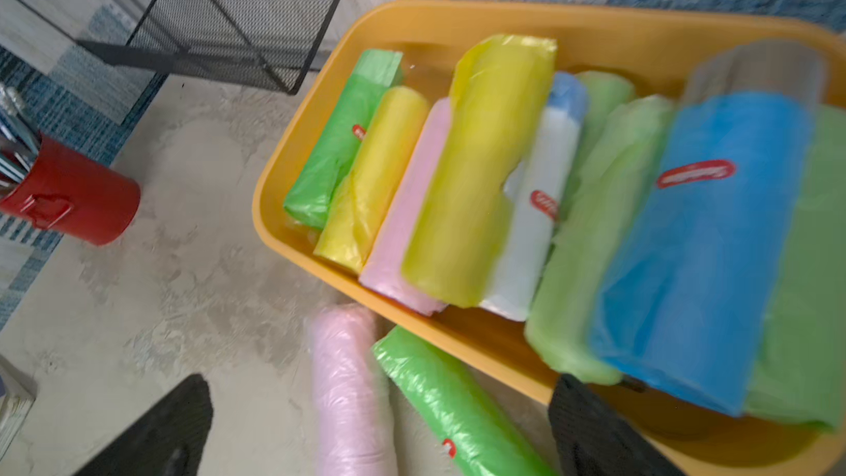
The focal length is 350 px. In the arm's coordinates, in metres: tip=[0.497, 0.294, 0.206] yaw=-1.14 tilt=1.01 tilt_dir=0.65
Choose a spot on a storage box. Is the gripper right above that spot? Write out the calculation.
Storage box: pixel (735, 453)
Where the gripper would land: (457, 411)
Error right in the image: about 0.124 m
Error up in the image: about -0.014 m
Image right, in the arm's axes = (cos(yaw), sin(yaw)) = (cos(-1.14), sin(-1.14)) = (0.418, -0.909)
Image up, in the arm's axes = (-sin(yaw), cos(yaw)) = (0.909, 0.418)
Move = error right * image right + error up * image up = 0.124 * (0.418, -0.909) + (-0.014) * (0.909, 0.418) = (0.039, -0.119) m
Goal = tip + move = (0.497, 0.294) + (0.039, -0.119) = (0.536, 0.175) m
Length of the move = sqrt(0.039^2 + (-0.119)^2) = 0.125 m
Lined up (within 0.02 m)? 0.125 >= 0.02, so no
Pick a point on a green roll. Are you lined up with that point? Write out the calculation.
Green roll: pixel (376, 73)
Where the gripper would land: (457, 411)
Error right in the image: about -0.034 m
Error up in the image: about 0.225 m
Image right, in the arm's axes = (cos(yaw), sin(yaw)) = (cos(-1.14), sin(-1.14)) = (0.418, -0.909)
Image up, in the arm's axes = (-sin(yaw), cos(yaw)) = (0.909, 0.418)
Move = error right * image right + error up * image up = -0.034 * (0.418, -0.909) + 0.225 * (0.909, 0.418) = (0.190, 0.125) m
Goal = tip + move = (0.497, 0.294) + (0.190, 0.125) = (0.687, 0.419) m
Length of the move = sqrt(0.190^2 + 0.125^2) = 0.227 m
Lined up (within 0.02 m)? 0.227 >= 0.02, so no
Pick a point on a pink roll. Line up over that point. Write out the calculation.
Pink roll: pixel (359, 471)
Where the gripper would land: (457, 411)
Error right in the image: about -0.063 m
Error up in the image: about -0.030 m
Image right, in the arm's axes = (cos(yaw), sin(yaw)) = (cos(-1.14), sin(-1.14)) = (0.418, -0.909)
Image up, in the arm's axes = (-sin(yaw), cos(yaw)) = (0.909, 0.418)
Move = error right * image right + error up * image up = -0.063 * (0.418, -0.909) + (-0.030) * (0.909, 0.418) = (-0.054, 0.045) m
Goal = tip + move = (0.497, 0.294) + (-0.054, 0.045) = (0.443, 0.339) m
Length of the move = sqrt((-0.054)^2 + 0.045^2) = 0.070 m
Lined up before moving (within 0.02 m)? 0.070 >= 0.02, so no
